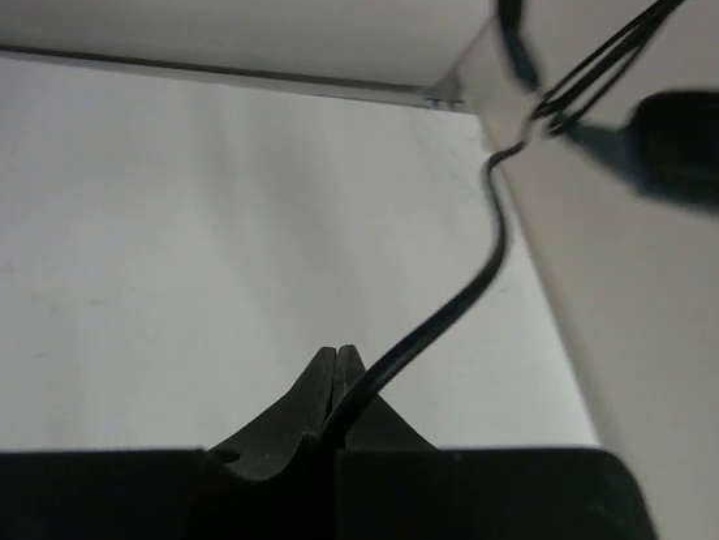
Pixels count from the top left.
Who's farther from the camera here, the spot at (x=61, y=384) or the blurred headset seen at (x=693, y=150)?

The spot at (x=61, y=384).

How far does the spot at (x=34, y=137) lie from the point of view of this shot in millimeters?

I'd say 513 mm.

What's the as-the-crow-flies distance from the spot at (x=61, y=384) to the blurred headset seen at (x=693, y=150) in millimeters?

It's about 467 mm.

which is deeper the spot at (x=123, y=347) or the spot at (x=31, y=25)

The farther one is the spot at (x=31, y=25).

